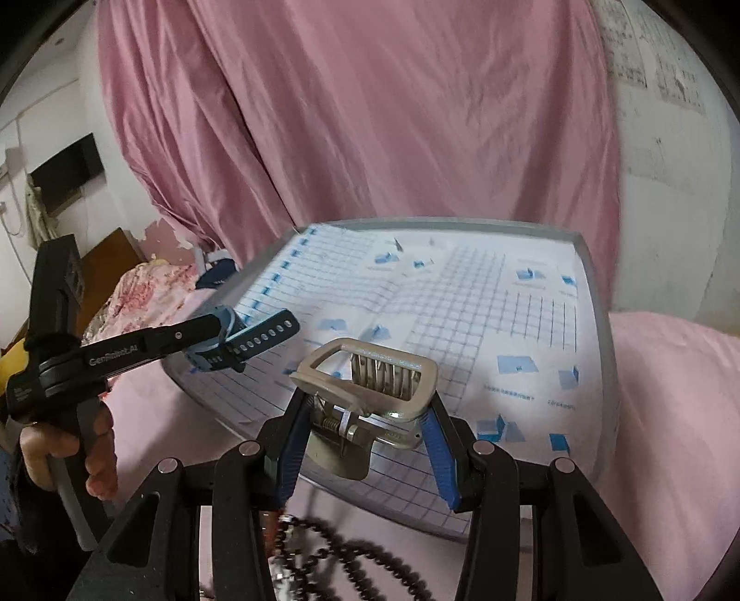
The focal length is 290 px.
Q: Could you estimate how much farther point (379, 195) is from the camera than point (433, 247)?
a: 452 mm
b: 939 mm
c: 652 mm
d: 314 mm
A: a
Q: Give me the depth of point (561, 319).
a: 173 mm
b: 279 mm
A: a
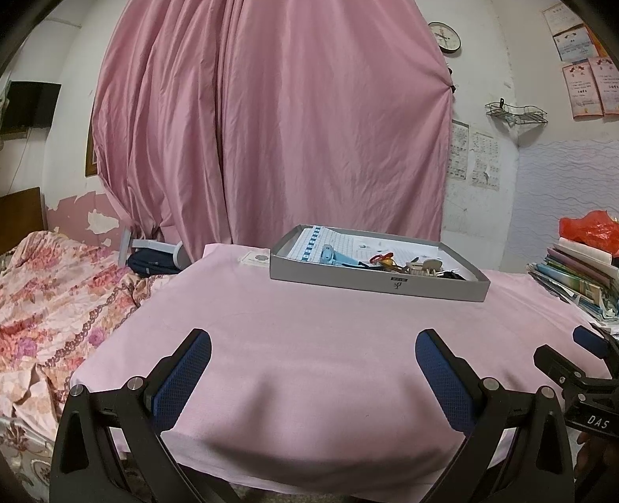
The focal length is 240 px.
Q: Give me the depth of point (292, 207).
a: 981 mm
b: 466 mm
A: a
